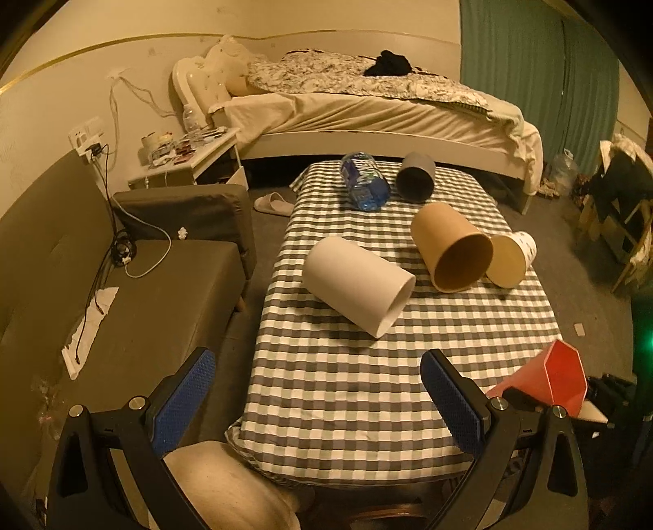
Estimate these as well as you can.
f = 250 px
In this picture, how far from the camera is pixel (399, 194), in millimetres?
Around 406mm.
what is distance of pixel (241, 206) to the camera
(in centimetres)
Around 64.9cm.
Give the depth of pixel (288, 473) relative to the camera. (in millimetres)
Around 165mm.
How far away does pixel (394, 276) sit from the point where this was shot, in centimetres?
Around 21.1cm.
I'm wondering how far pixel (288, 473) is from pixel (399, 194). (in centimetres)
Around 43.0cm.
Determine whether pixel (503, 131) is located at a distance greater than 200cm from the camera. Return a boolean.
False
